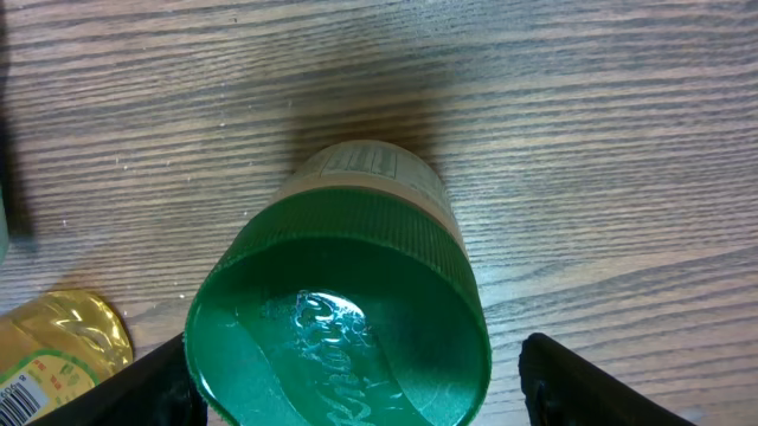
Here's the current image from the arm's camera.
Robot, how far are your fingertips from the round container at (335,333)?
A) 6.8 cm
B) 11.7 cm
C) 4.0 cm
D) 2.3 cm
D

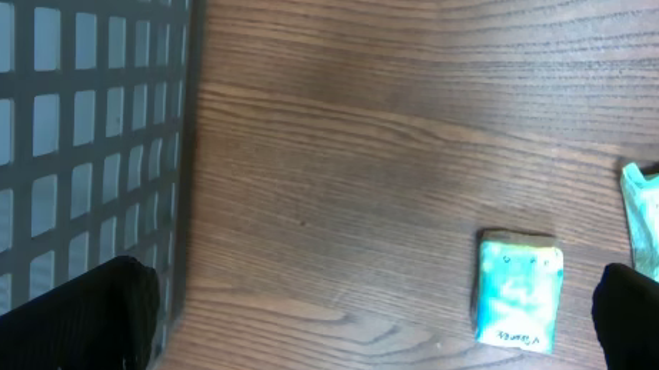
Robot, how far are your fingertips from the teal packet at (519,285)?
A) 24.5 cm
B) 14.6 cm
A

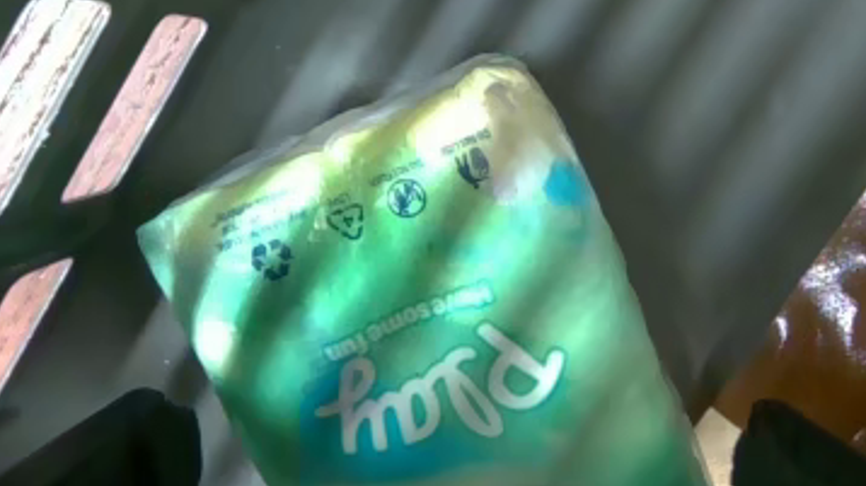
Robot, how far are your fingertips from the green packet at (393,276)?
2.2 cm

